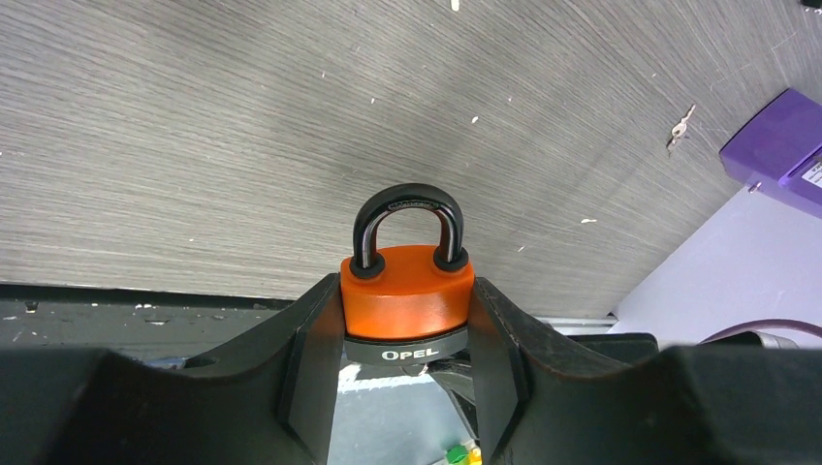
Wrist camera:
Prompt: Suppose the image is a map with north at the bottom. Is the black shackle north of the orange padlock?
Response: no

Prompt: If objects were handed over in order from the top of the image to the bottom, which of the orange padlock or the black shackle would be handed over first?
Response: the black shackle

